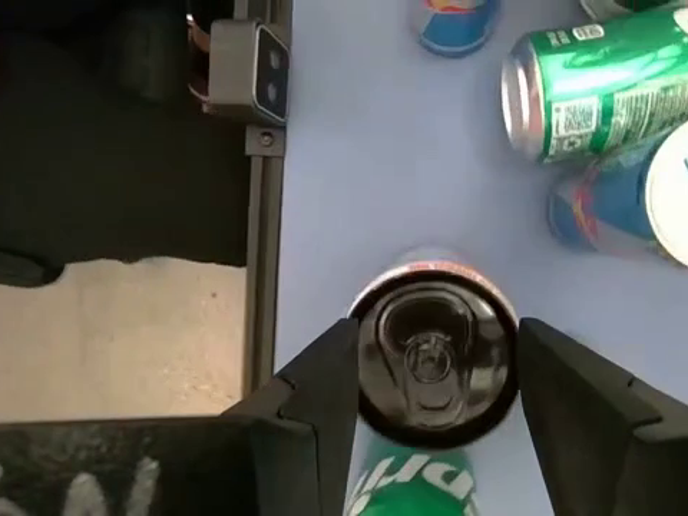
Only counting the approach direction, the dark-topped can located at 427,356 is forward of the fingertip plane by 1.2 centimetres.
